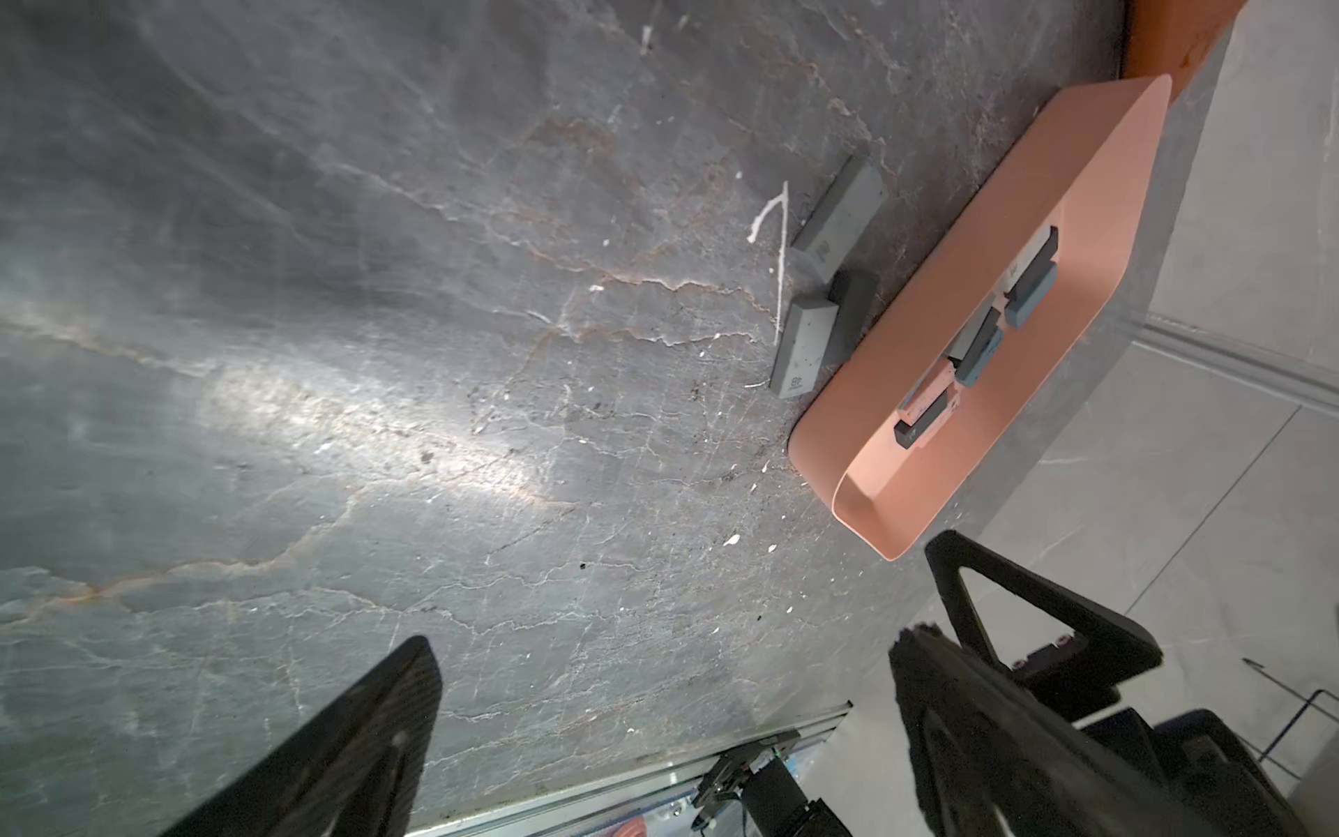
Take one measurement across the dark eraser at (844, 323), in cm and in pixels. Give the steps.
True size ≈ 4.6 cm
Edge pixels: (836, 363), (857, 270)
Size in pixels = √((857 - 836)² + (363 - 270)²) = 95 px
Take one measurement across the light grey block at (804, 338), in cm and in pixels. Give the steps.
True size ≈ 4.6 cm
Edge pixels: (787, 397), (816, 299)
Size in pixels = √((816 - 787)² + (397 - 299)²) = 102 px
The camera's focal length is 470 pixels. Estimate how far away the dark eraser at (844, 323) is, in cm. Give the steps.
Depth = focal length · true size / size in pixels = 470 · 4.6 / 95 = 22.8 cm
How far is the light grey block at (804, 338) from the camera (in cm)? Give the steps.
Depth = focal length · true size / size in pixels = 470 · 4.6 / 102 = 21.2 cm
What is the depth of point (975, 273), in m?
0.24
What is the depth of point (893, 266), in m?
0.25
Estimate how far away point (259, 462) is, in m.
0.13
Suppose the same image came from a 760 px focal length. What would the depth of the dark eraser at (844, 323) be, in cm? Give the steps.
Depth = focal length · true size / size in pixels = 760 · 4.6 / 95 = 36.8 cm
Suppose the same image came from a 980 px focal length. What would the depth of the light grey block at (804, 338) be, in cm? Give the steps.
Depth = focal length · true size / size in pixels = 980 · 4.6 / 102 = 44.2 cm
